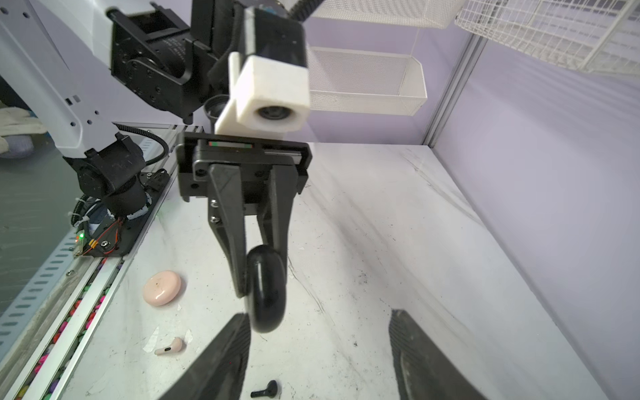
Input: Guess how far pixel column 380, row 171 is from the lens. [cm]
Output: That's 61.7cm.
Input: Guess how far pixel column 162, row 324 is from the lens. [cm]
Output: That's 32.4cm.
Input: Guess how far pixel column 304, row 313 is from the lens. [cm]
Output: That's 35.5cm.
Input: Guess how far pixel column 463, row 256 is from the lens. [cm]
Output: That's 45.7cm.
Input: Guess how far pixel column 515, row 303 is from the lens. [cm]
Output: That's 40.2cm.
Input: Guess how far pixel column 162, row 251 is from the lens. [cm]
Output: That's 39.8cm.
